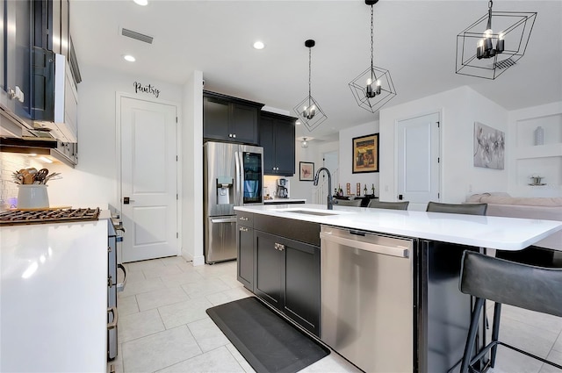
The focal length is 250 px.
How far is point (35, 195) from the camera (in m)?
2.090
